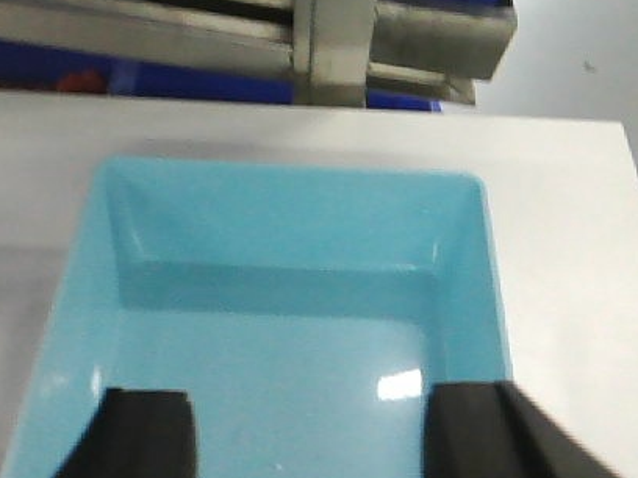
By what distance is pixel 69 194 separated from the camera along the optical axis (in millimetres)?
559

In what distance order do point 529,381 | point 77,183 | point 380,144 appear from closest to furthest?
point 529,381, point 77,183, point 380,144

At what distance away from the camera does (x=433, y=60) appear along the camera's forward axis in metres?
0.631

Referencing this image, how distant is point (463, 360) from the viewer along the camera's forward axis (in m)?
0.470

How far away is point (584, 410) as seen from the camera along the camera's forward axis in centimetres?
48.9

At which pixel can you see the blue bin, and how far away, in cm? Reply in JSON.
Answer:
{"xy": [290, 244], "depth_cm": 49.2}

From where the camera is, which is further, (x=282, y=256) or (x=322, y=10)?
(x=322, y=10)

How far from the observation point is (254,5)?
61.9 centimetres

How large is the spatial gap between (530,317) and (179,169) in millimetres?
256

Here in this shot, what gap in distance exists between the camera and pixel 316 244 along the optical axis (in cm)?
49.5

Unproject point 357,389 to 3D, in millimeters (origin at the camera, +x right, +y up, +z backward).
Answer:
(24, -94, -483)

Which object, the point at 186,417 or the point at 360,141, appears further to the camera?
the point at 360,141

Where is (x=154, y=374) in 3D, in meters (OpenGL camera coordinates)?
(-0.102, -0.083, -0.478)

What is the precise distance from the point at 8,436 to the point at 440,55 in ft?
1.384

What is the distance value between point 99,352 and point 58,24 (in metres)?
0.286

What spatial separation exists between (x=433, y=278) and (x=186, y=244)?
0.163 metres

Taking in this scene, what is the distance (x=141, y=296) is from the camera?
507 millimetres

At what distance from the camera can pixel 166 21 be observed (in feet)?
2.001
